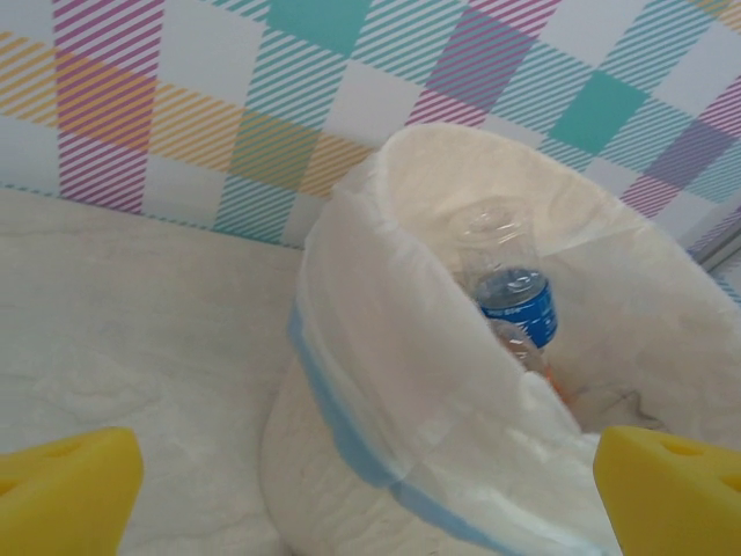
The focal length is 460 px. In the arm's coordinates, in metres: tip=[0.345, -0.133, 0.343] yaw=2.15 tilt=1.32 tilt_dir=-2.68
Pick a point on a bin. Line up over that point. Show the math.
Bin: pixel (371, 383)
Spot straight below the gripper: below the image
Error right in the image ~ 0.035 m
Error up in the image ~ 0.073 m
Image right, in the arm's axes = (cos(yaw), sin(yaw)) = (cos(2.15), sin(2.15)) = (-0.547, 0.837)
Image up, in the arm's axes = (-sin(yaw), cos(yaw)) = (-0.837, -0.547)
Move = error right * image right + error up * image up = 0.035 * (-0.547, 0.837) + 0.073 * (-0.837, -0.547) = (-0.080, -0.011) m
Goal = tip + move = (0.345, -0.133) + (-0.080, -0.011) = (0.265, -0.144) m
Distance to move = sqrt((-0.080)**2 + (-0.011)**2) = 0.081 m
Lined up already (within 0.02 m)? 0.081 >= 0.02, so no
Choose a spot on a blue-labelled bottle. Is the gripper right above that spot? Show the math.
Blue-labelled bottle: pixel (518, 304)
Spot straight below the gripper: below the image
Error right in the image ~ 0.178 m
Error up in the image ~ 0.208 m
Image right, in the arm's axes = (cos(yaw), sin(yaw)) = (cos(2.15), sin(2.15)) = (-0.547, 0.837)
Image up, in the arm's axes = (-sin(yaw), cos(yaw)) = (-0.837, -0.547)
Move = error right * image right + error up * image up = 0.178 * (-0.547, 0.837) + 0.208 * (-0.837, -0.547) = (-0.271, 0.035) m
Goal = tip + move = (0.345, -0.133) + (-0.271, 0.035) = (0.074, -0.098) m
Distance to move = sqrt((-0.271)**2 + 0.035**2) = 0.273 m
Lined up (within 0.02 m)? 0.273 >= 0.02, so no
